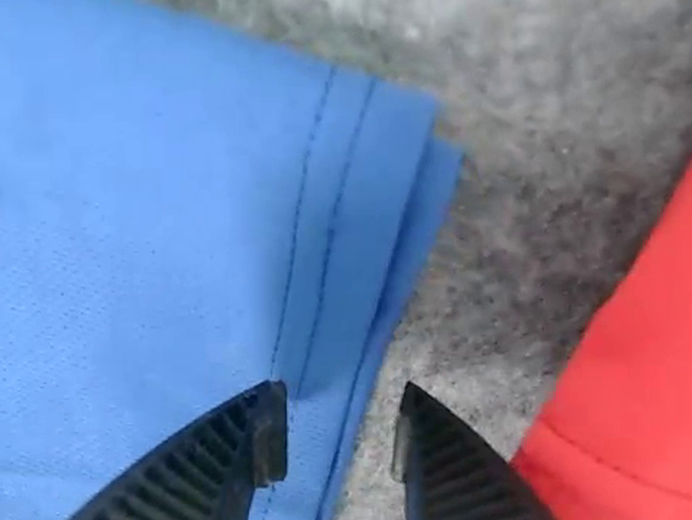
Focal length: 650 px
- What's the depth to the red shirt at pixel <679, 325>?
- About 9.5 centimetres.
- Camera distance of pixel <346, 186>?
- About 11.7 centimetres.
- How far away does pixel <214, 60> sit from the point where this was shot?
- About 10.8 centimetres.
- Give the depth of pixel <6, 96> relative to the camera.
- About 10.9 centimetres.
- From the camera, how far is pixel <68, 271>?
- About 12.5 centimetres.
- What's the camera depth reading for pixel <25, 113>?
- About 11.1 centimetres.
